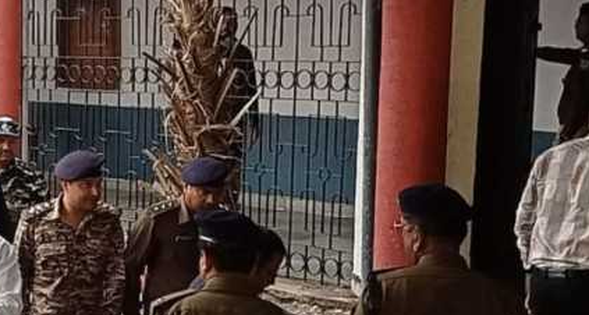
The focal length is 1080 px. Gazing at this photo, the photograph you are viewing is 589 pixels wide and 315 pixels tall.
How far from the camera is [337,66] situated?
1103 cm

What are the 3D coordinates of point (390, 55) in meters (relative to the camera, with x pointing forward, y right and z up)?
(5.74, 0.49, 0.53)

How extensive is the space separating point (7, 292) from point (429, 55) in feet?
8.48

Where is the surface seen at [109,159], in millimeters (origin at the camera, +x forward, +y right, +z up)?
(12714, -2208, -23)

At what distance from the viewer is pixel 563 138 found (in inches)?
230

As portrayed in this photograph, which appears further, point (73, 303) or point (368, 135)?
point (368, 135)

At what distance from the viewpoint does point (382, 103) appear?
19.2ft

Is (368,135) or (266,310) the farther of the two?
(368,135)

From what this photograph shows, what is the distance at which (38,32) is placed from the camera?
13.1 meters

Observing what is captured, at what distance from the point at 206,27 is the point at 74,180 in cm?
171

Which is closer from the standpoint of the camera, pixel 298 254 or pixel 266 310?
pixel 266 310

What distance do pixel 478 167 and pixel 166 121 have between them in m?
1.77

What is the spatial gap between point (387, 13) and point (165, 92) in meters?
1.32

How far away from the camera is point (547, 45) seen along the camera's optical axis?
953 cm

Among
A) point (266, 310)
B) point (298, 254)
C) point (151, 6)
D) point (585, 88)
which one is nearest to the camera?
point (266, 310)

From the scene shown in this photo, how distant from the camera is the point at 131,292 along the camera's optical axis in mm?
4779

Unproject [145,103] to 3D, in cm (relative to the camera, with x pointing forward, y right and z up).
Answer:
(1240, -173, 62)

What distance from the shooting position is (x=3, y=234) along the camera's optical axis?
5522mm

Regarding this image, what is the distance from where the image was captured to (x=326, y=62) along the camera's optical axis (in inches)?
417

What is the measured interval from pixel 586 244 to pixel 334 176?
6714 mm

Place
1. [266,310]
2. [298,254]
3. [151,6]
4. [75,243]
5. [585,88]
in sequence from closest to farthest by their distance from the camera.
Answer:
[266,310]
[75,243]
[585,88]
[298,254]
[151,6]

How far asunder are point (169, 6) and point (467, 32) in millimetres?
1655

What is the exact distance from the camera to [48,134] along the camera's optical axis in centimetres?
1272
